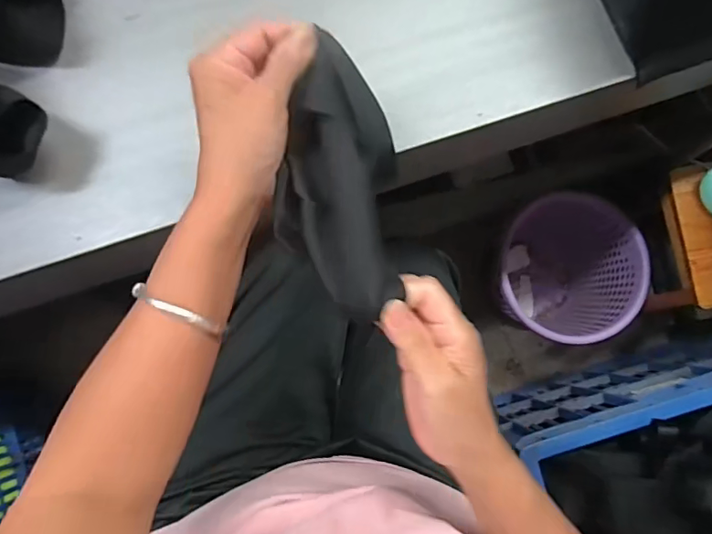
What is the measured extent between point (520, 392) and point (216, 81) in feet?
3.206

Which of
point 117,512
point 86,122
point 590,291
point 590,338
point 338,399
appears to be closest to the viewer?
point 117,512

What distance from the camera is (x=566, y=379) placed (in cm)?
108.8

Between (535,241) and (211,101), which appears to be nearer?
(211,101)

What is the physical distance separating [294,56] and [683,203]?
2.241 feet

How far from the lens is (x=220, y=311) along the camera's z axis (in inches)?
13.75

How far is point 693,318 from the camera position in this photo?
1.088m

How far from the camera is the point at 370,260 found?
32.6 centimetres

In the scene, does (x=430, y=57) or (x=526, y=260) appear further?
(x=526, y=260)

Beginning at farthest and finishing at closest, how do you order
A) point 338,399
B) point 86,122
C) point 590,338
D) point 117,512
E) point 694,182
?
point 590,338, point 694,182, point 338,399, point 86,122, point 117,512

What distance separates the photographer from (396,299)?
1.064 ft

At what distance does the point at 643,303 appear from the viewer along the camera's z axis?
876 millimetres

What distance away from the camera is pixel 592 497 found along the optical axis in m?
0.624

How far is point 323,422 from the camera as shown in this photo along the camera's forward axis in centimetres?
55.9

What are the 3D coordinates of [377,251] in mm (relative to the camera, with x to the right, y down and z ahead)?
(15, -9, 329)

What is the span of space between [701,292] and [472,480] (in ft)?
2.051

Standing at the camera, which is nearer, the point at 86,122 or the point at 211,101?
the point at 211,101

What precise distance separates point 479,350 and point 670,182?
633 mm

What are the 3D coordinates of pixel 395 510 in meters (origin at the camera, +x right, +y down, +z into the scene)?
(0.030, 0.177, 0.366)

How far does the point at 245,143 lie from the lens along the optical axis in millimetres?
334

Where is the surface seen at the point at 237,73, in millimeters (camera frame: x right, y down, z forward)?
(-71, -118, 334)

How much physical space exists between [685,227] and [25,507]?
853mm

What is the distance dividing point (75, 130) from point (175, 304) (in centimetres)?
22.3
